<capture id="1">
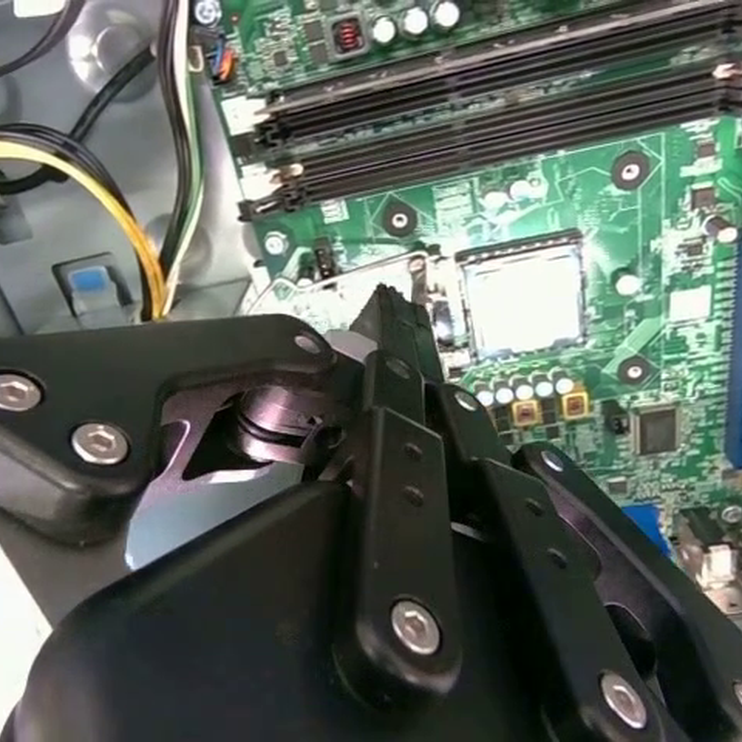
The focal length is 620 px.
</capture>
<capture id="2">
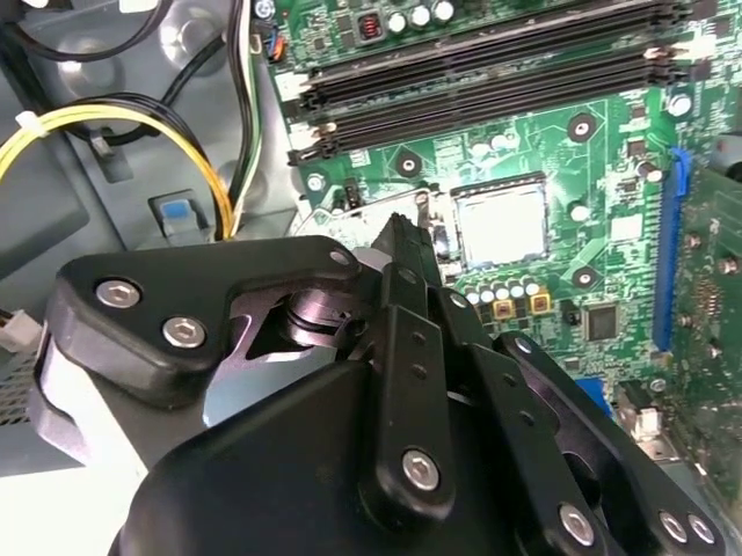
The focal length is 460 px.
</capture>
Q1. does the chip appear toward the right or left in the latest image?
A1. right

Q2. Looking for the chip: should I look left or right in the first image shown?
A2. right

